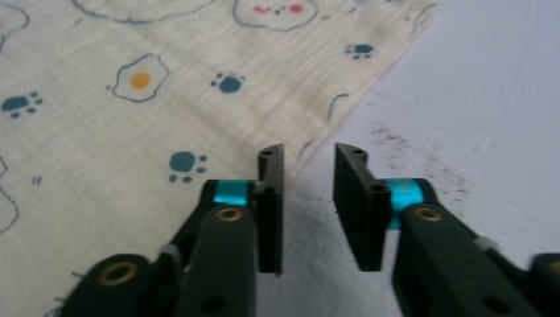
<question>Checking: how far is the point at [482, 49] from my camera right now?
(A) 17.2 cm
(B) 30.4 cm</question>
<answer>A</answer>
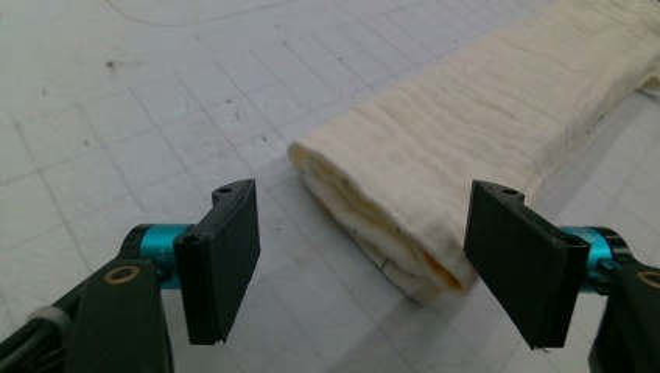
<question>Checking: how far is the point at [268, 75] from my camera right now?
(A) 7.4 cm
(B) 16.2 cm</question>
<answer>B</answer>
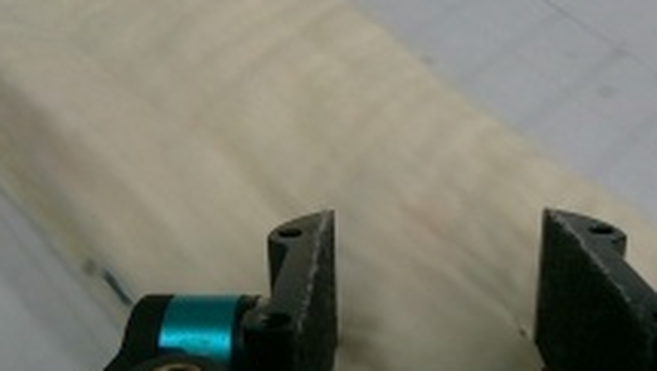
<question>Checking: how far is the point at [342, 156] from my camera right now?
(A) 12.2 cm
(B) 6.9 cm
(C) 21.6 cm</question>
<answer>A</answer>
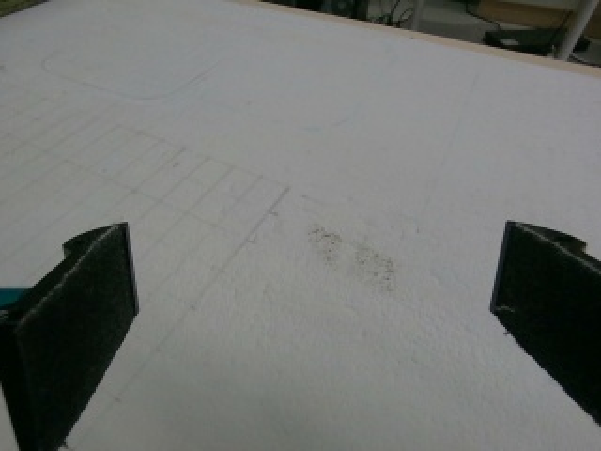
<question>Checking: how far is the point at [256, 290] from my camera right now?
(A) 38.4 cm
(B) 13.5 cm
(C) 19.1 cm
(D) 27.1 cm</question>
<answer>C</answer>
